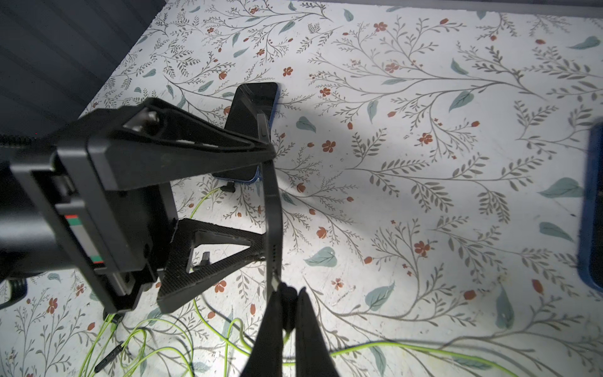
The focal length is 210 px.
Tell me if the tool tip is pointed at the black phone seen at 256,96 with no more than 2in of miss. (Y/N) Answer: N
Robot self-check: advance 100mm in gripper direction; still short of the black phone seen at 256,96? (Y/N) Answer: Y
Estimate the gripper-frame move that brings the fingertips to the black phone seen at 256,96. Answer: left 2.2in / up 2.3in / forward 10.5in
